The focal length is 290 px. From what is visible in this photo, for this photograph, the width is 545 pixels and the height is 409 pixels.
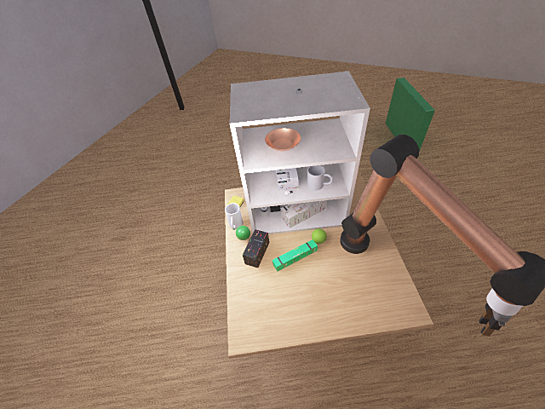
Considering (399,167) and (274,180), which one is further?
(274,180)

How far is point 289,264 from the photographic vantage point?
121.0 centimetres

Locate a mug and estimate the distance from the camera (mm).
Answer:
[317, 181], 1165 mm

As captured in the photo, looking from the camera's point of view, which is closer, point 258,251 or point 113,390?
point 258,251

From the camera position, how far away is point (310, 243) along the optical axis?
123.5 centimetres

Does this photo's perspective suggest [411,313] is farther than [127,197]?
No

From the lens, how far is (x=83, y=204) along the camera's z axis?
2463mm

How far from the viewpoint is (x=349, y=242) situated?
1.230 metres

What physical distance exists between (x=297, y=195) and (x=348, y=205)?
22.2 centimetres

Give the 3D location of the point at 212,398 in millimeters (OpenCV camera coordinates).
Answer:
(-303, 977, 1472)

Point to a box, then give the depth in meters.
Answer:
(255, 248), 1.194 meters

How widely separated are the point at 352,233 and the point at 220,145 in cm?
203.1

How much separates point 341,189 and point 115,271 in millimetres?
1668

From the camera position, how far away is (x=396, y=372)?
1.488 meters

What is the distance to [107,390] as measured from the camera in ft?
5.016

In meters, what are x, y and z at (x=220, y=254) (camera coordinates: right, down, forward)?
(-0.365, 0.347, 2.035)

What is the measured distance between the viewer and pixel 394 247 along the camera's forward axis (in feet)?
4.060

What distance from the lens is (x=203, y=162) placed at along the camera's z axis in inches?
106.88

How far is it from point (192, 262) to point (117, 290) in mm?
500
